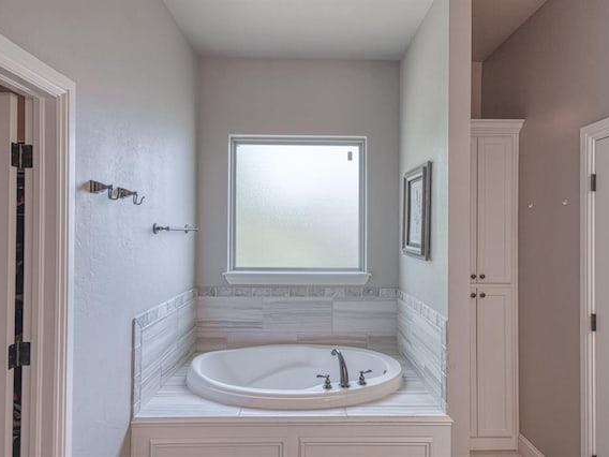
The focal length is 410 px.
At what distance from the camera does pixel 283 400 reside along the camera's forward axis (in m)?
2.09

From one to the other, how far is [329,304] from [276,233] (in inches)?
26.9

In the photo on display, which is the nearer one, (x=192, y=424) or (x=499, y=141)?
(x=192, y=424)

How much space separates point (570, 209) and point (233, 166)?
2.29 m

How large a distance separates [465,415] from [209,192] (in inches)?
88.5

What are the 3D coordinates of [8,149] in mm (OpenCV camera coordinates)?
(-947, -252, 1325)

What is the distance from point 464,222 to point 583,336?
3.01ft

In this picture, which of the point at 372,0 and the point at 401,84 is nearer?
the point at 372,0

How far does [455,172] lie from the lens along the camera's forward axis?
209 cm

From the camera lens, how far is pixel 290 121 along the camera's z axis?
3.11 meters

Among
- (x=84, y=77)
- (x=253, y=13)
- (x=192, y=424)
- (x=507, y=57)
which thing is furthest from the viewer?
(x=507, y=57)

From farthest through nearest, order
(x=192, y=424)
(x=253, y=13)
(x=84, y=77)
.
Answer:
(x=253, y=13) → (x=192, y=424) → (x=84, y=77)

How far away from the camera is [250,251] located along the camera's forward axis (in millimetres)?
3187

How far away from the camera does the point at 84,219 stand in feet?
5.05

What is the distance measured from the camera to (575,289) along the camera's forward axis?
7.38 ft

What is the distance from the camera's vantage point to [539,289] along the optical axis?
254 centimetres

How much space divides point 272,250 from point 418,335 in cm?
126

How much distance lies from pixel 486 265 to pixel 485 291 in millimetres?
171

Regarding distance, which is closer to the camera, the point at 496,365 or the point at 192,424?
the point at 192,424

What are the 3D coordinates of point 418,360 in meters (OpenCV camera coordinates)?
(0.72, 0.83, 2.54)

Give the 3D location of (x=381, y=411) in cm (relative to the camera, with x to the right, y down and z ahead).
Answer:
(39, 93, 208)

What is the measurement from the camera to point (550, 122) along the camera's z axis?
2.46 metres

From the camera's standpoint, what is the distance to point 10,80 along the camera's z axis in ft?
3.96
